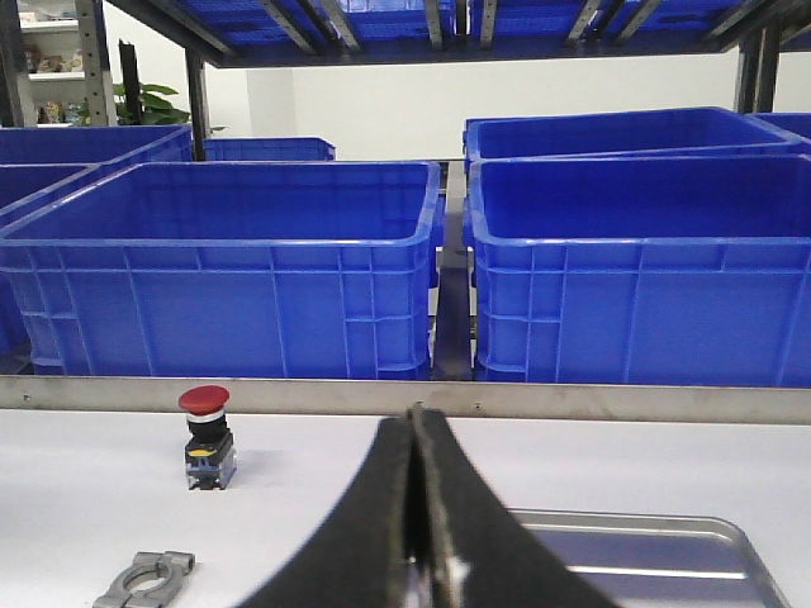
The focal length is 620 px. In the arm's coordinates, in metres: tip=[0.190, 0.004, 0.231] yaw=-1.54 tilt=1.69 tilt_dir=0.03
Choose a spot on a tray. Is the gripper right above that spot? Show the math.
Tray: pixel (649, 560)
Where the gripper would land: below the picture
Gap right in the picture ≈ 0.144 m
Gap up in the picture ≈ 0.249 m
Picture right, in the arm's axes = (cos(yaw), sin(yaw)) = (cos(-1.54), sin(-1.54)) = (0.031, -1.000)
Picture up, in the arm's axes = (-sin(yaw), cos(yaw)) = (1.000, 0.031)
Move = gap right · picture right + gap up · picture up = 0.144 · (0.031, -1.000) + 0.249 · (1.000, 0.031) = (0.253, -0.136) m
Goal = tip + move = (0.190, 0.004) + (0.253, -0.136) = (0.443, -0.132) m
Length of the move = √(0.253² + (-0.136)²) = 0.287 m
Lined up (within 0.02 m)? 0.287 ≥ 0.02, so no
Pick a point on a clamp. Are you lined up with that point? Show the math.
Clamp: pixel (170, 566)
Where the gripper would land: below the picture
Gap right in the picture ≈ -0.164 m
Gap up in the picture ≈ 0.241 m
Picture right, in the arm's axes = (cos(yaw), sin(yaw)) = (cos(-1.54), sin(-1.54)) = (0.031, -1.000)
Picture up, in the arm's axes = (-sin(yaw), cos(yaw)) = (1.000, 0.031)
Move = gap right · picture right + gap up · picture up = -0.164 · (0.031, -1.000) + 0.241 · (1.000, 0.031) = (0.236, 0.171) m
Goal = tip + move = (0.190, 0.004) + (0.236, 0.171) = (0.426, 0.175) m
Length of the move = √(0.236² + 0.171²) = 0.291 m
Lined up (within 0.02 m)? 0.291 ≥ 0.02, so no
